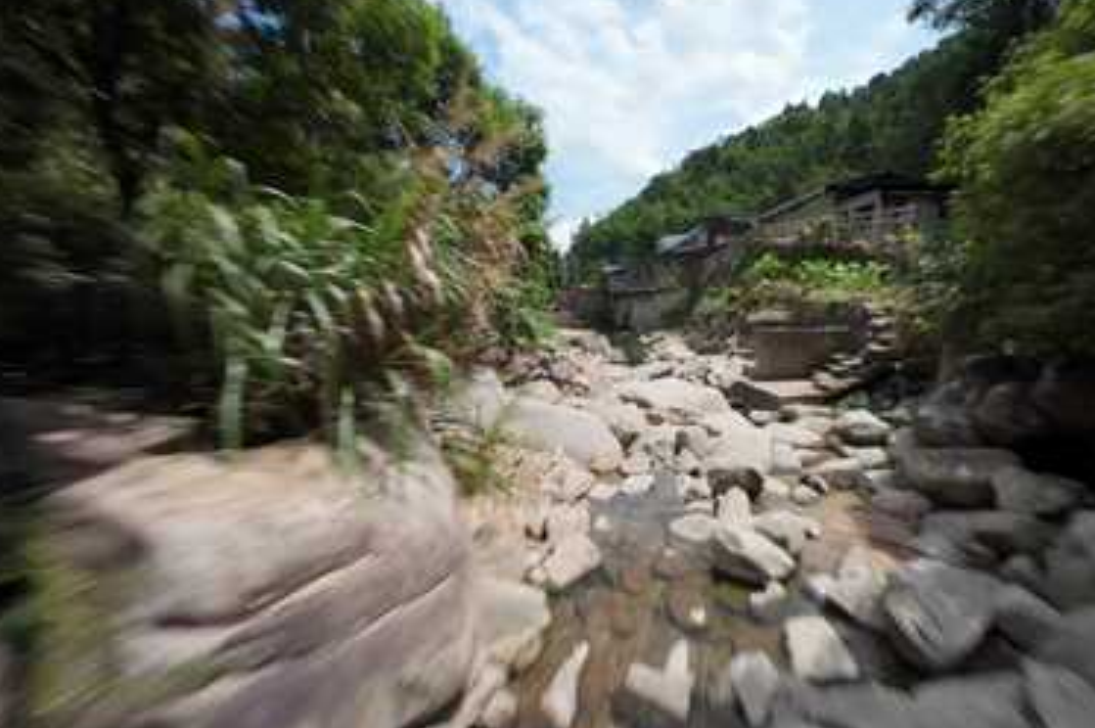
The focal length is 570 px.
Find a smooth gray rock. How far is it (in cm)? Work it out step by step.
Pixel: (253, 617)
Edges: (36, 659), (471, 576)
Span in pixels = sqrt((471 - 36)^2 + (659 - 576)^2) = 443 px
Actual span: about 160.0 cm
Depth = focal length * actual span / span in pixels = 570 * 160.0 / 443 = 205.9 cm
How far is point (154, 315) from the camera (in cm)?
229.1
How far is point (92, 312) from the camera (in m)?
2.251
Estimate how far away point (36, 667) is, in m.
1.932
